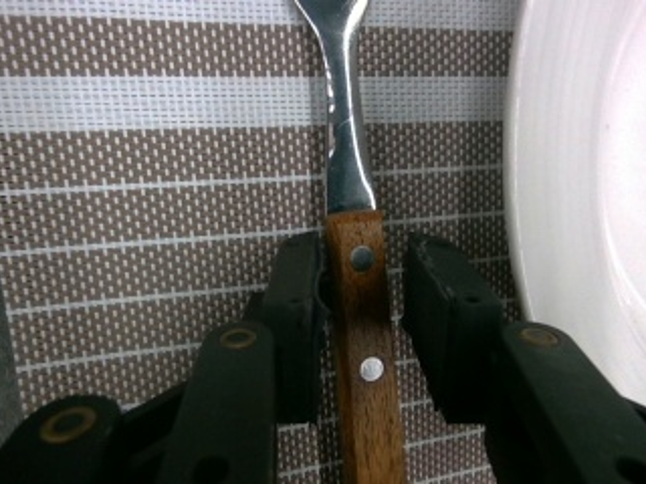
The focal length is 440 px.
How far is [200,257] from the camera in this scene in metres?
0.10

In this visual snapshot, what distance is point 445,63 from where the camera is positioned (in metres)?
0.11

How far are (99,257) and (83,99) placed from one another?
0.03 metres

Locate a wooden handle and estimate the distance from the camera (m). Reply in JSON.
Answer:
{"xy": [358, 303], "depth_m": 0.088}

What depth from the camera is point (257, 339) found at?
69 mm

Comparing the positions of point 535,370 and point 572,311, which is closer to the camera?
point 535,370

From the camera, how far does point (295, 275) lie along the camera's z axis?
78 millimetres

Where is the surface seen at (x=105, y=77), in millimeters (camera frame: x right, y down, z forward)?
(-46, -35, 92)

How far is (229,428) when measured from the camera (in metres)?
0.05

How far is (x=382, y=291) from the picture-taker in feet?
0.29

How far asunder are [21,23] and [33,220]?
4.0cm

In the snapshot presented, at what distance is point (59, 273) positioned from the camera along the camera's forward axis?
0.10m

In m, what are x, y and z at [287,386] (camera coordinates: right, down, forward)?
(-0.006, 0.024, 0.071)

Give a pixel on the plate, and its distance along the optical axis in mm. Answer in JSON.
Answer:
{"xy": [644, 182], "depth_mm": 122}

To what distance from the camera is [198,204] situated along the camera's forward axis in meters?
0.10

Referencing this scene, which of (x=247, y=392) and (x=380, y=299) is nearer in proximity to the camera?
(x=247, y=392)

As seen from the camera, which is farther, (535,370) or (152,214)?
(152,214)
